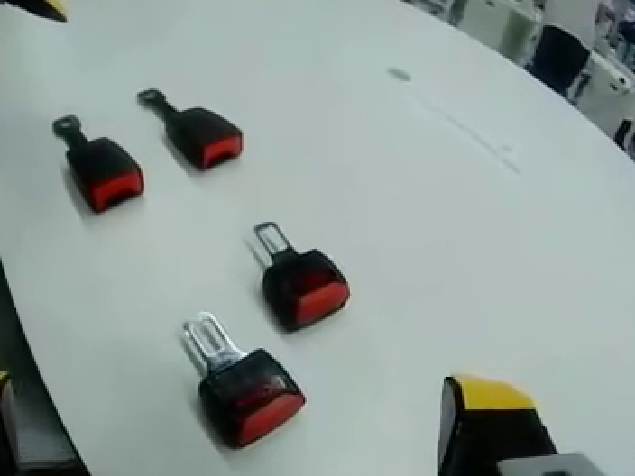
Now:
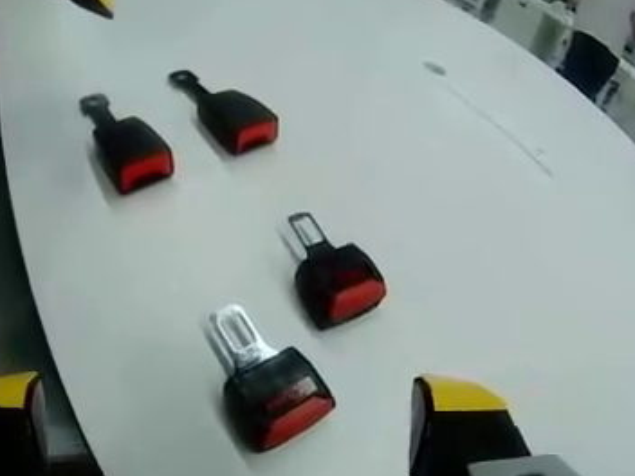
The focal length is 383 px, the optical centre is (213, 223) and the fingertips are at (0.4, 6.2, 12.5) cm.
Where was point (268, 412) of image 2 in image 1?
[241, 410]
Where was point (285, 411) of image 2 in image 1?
[258, 409]
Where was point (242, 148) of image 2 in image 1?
[209, 163]
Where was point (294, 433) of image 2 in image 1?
[269, 429]
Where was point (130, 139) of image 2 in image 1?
[102, 159]
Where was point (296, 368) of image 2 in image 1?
[265, 368]
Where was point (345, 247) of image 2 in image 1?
[309, 253]
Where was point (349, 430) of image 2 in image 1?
[320, 424]
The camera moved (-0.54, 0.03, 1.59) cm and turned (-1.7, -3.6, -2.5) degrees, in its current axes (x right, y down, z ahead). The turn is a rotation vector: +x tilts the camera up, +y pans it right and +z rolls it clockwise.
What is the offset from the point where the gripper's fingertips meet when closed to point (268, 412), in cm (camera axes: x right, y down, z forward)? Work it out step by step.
Same point in image 1: (241, 410)
Lens distortion: too large to triangulate
Depth ≈ 18.6 cm
Right of the camera ≈ 3.0 cm
Down from the camera ≈ 10.1 cm
From the fingertips = (right, down, depth) − fingertips = (3.0, 10.1, 18.6) − (0.4, 6.2, 12.5) = (2.6, 3.9, 6.1) cm
Between the fingers? no
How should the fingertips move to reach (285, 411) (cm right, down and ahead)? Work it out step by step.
Same point in image 1: (258, 409)
Lens distortion: too large to triangulate
Depth ≈ 18.7 cm
Right of the camera ≈ 3.9 cm
Down from the camera ≈ 10.2 cm
From the fingertips = (right, down, depth) − fingertips = (3.9, 10.2, 18.7) − (0.4, 6.2, 12.5) = (3.5, 4.0, 6.2) cm
Between the fingers? no
